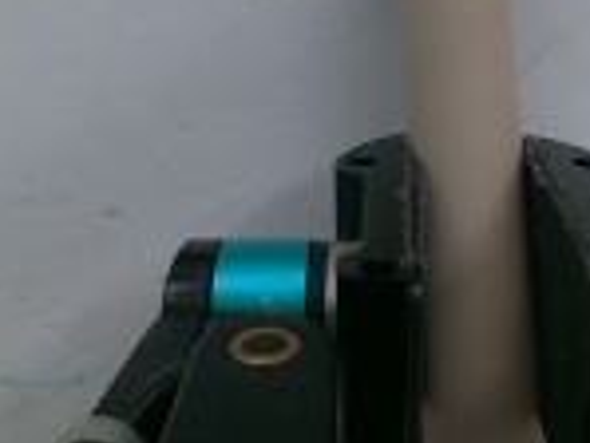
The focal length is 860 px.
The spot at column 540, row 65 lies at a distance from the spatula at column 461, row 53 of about 28 millimetres.
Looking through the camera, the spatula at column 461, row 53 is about 95 millimetres away.
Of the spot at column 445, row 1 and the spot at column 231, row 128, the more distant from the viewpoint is the spot at column 231, row 128.
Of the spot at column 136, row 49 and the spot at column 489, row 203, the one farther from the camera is the spot at column 136, row 49.
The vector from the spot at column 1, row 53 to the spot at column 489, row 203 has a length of 73 millimetres.
